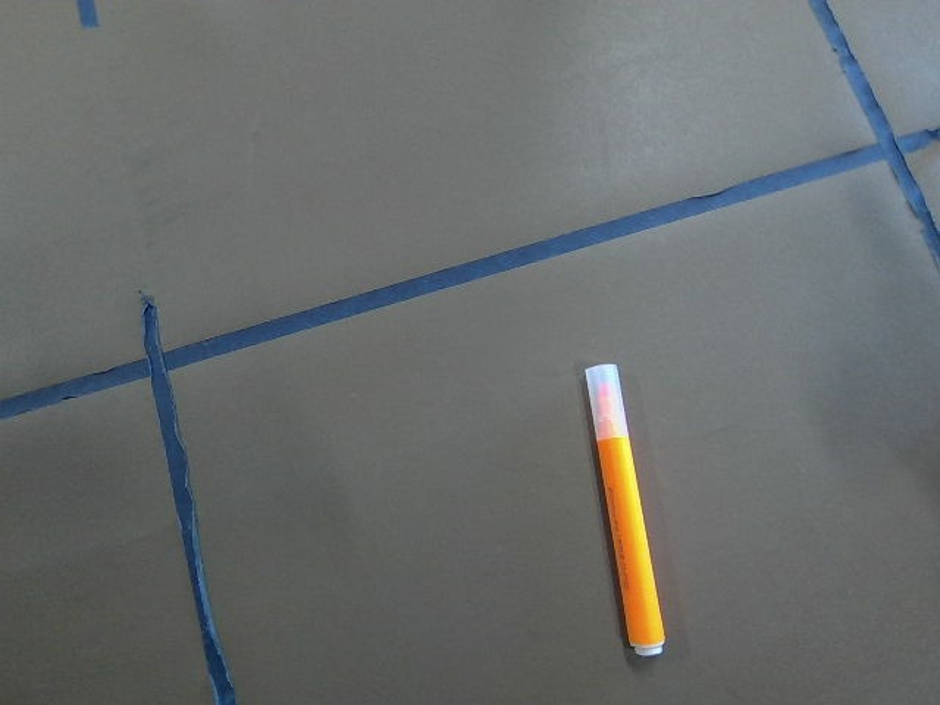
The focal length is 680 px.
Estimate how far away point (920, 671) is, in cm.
30.9
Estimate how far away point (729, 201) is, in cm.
35.9
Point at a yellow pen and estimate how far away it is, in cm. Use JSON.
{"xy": [622, 491], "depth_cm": 32.5}
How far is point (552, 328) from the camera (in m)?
0.347
